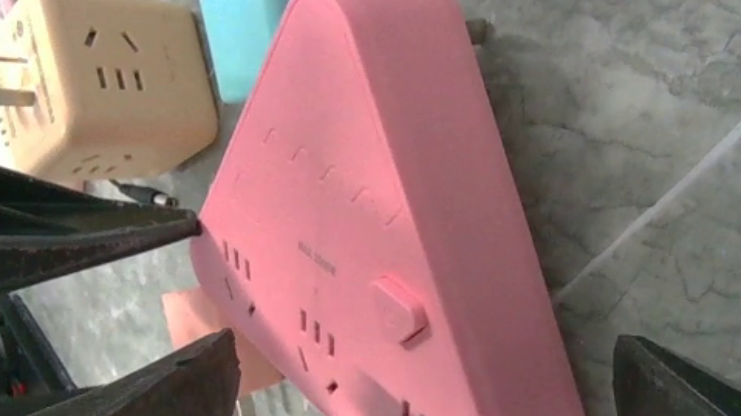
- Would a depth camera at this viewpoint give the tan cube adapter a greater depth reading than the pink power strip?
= yes
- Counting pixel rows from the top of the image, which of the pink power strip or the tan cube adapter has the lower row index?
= the tan cube adapter
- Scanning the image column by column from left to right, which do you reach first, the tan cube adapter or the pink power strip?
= the tan cube adapter
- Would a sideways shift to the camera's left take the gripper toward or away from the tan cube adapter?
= toward
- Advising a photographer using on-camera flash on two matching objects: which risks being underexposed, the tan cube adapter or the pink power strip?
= the tan cube adapter
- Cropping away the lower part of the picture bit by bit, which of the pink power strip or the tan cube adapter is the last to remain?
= the tan cube adapter
